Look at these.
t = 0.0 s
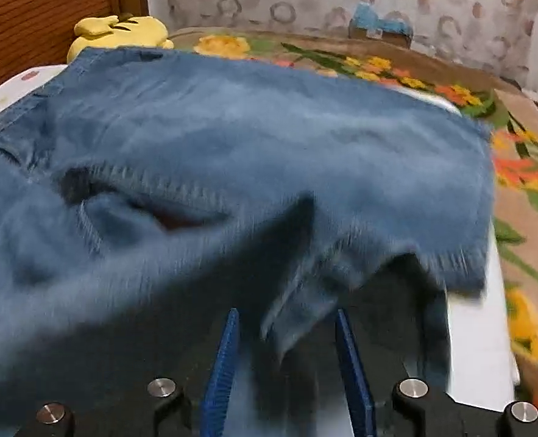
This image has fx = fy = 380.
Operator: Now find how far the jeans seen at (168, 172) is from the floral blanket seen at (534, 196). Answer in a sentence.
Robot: The 3D distance between the floral blanket seen at (534, 196) and the jeans seen at (168, 172) comes to 781 mm.
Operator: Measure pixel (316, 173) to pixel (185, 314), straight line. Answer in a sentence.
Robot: Taking depth into account, pixel (316, 173) and pixel (185, 314) are 147 mm apart.
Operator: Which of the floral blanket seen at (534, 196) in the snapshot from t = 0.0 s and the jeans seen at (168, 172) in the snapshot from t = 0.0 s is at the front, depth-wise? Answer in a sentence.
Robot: Of the floral blanket seen at (534, 196) in the snapshot from t = 0.0 s and the jeans seen at (168, 172) in the snapshot from t = 0.0 s, the lower depth value goes to the jeans.
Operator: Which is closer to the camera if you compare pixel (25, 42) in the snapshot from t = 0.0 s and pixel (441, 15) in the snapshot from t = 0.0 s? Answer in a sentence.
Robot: Comparing pixel (25, 42) in the snapshot from t = 0.0 s and pixel (441, 15) in the snapshot from t = 0.0 s, the smaller distance from the camera belongs to pixel (25, 42) in the snapshot from t = 0.0 s.
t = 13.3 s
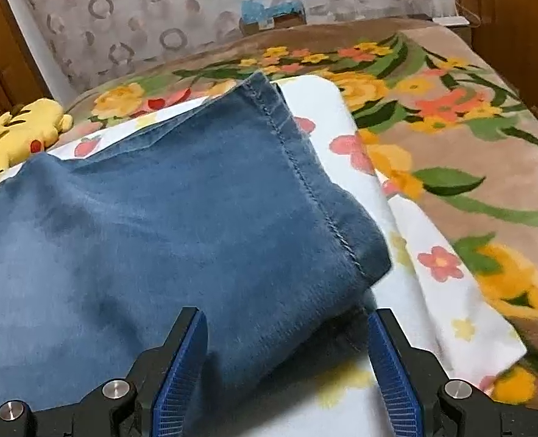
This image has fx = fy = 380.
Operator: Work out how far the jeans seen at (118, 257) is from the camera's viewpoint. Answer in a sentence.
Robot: Measured from the camera, the jeans seen at (118, 257) is 189 mm away.
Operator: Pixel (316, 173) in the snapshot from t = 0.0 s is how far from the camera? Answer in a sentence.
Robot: Pixel (316, 173) in the snapshot from t = 0.0 s sits 269 mm from the camera.
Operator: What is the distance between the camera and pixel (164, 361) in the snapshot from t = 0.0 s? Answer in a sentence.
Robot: The distance between the lens and pixel (164, 361) in the snapshot from t = 0.0 s is 158 mm.
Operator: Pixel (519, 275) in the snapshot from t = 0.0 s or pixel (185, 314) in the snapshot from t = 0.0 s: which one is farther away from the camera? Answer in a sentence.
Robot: Of the two, pixel (519, 275) in the snapshot from t = 0.0 s and pixel (185, 314) in the snapshot from t = 0.0 s, the farther is pixel (519, 275) in the snapshot from t = 0.0 s.
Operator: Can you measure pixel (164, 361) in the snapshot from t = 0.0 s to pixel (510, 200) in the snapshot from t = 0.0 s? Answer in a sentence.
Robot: Measured point to point, pixel (164, 361) in the snapshot from t = 0.0 s and pixel (510, 200) in the snapshot from t = 0.0 s are 758 mm apart.
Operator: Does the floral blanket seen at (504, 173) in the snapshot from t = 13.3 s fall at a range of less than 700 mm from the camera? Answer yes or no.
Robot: Yes.
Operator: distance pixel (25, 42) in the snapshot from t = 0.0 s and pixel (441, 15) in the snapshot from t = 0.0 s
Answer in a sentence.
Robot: Pixel (25, 42) in the snapshot from t = 0.0 s and pixel (441, 15) in the snapshot from t = 0.0 s sit about 1896 mm from each other.
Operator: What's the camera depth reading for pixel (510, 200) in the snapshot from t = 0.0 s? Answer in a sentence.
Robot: Seen from the camera, pixel (510, 200) in the snapshot from t = 0.0 s lies at a depth of 673 mm.
